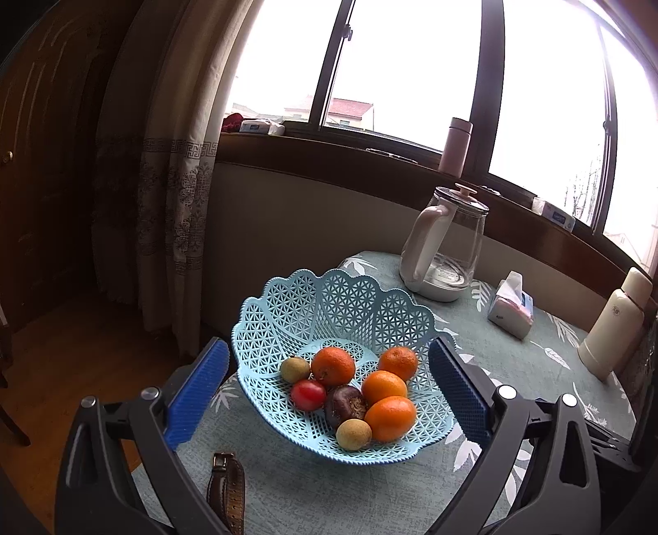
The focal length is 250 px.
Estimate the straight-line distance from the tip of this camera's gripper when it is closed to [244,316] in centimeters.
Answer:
10.2

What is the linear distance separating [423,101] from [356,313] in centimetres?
74.2

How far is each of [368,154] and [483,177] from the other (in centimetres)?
37.6

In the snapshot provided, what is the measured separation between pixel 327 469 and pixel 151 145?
0.995 meters

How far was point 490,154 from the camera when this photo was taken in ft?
1.978

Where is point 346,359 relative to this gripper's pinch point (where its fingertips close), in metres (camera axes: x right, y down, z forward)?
(0.017, 0.042, 0.076)

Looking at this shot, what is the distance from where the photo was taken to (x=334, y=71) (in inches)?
26.42

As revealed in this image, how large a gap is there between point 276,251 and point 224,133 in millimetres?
463

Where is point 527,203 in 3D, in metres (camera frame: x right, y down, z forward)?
(0.612, -0.202, 0.570)

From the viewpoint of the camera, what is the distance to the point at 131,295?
1.052 metres

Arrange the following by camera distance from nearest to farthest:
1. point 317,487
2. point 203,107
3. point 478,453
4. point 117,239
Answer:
1. point 317,487
2. point 478,453
3. point 203,107
4. point 117,239

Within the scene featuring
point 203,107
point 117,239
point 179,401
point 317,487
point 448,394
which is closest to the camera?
point 179,401

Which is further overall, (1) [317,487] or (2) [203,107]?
(2) [203,107]

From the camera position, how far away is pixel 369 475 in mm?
148

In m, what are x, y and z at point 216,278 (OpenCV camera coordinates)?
(-0.445, 0.036, 0.962)

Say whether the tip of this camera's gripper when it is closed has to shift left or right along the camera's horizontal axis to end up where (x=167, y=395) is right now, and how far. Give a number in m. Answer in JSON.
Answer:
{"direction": "left", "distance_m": 0.054}

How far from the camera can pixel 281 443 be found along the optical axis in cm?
15.8

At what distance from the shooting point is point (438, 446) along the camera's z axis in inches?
7.01

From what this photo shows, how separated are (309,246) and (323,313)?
49.2 cm

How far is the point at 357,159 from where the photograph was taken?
63.0cm

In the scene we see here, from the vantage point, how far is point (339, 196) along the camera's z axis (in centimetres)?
67.9

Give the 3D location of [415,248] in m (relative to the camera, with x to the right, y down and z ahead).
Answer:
(0.137, -0.033, 0.371)

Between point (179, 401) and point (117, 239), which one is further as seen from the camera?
point (117, 239)

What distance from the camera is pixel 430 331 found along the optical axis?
0.261m

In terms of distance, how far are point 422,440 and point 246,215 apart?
0.808 meters

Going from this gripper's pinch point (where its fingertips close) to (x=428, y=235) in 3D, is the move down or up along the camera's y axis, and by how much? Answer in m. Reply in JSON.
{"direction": "up", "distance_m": 0.087}
